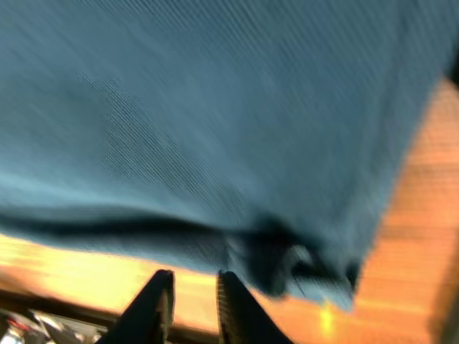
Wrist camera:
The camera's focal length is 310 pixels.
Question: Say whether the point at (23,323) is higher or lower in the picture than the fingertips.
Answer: lower

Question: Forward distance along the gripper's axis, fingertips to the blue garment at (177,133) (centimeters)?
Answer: 3.0 cm

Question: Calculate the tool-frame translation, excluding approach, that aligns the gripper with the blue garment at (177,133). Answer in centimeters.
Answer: left: 0.6 cm and up: 3.9 cm

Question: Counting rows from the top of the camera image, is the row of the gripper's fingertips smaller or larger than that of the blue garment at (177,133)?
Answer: larger

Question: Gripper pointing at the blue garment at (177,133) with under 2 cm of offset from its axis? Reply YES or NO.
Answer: NO

